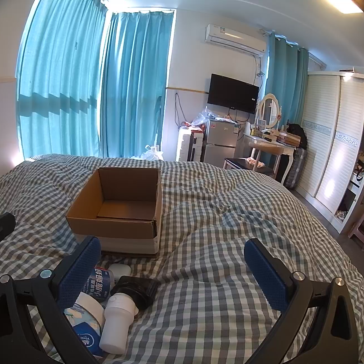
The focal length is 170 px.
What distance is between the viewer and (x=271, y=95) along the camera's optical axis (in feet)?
6.950

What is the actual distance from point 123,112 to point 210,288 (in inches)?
98.14

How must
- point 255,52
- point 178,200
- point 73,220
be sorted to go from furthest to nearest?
1. point 255,52
2. point 178,200
3. point 73,220

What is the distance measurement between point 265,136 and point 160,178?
2.224 meters

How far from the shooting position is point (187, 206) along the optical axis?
51.7 centimetres

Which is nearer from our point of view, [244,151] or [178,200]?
[178,200]

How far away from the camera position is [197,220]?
0.453m

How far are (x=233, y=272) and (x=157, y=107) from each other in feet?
7.970

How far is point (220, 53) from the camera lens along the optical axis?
1.907 metres

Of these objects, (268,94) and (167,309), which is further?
(268,94)

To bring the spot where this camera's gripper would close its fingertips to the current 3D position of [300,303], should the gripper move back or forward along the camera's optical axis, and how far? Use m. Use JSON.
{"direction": "back", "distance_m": 0.085}

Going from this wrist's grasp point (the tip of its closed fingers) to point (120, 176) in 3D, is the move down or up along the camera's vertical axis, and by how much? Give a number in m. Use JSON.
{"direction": "up", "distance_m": 0.059}

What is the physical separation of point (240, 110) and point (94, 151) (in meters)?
2.183

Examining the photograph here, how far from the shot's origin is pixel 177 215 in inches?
18.80

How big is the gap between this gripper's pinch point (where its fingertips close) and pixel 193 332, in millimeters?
135

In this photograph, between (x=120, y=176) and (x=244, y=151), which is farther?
(x=244, y=151)

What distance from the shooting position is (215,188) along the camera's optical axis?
659 mm

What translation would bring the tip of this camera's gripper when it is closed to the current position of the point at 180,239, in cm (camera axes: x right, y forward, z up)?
(0.4, 27.7, -9.8)

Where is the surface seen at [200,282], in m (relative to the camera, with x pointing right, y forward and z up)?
(0.031, 0.245, -0.162)

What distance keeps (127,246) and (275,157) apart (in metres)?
2.885

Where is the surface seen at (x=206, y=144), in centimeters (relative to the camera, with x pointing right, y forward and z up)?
(31.0, 208.2, 46.4)

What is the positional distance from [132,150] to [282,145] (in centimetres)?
218.9

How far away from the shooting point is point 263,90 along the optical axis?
7.096ft

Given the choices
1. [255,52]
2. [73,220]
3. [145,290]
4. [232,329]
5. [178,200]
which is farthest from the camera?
[255,52]

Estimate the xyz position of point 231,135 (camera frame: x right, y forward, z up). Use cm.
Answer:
(63.5, 208.4, 59.8)

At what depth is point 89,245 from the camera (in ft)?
0.277

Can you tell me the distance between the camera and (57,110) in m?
1.121
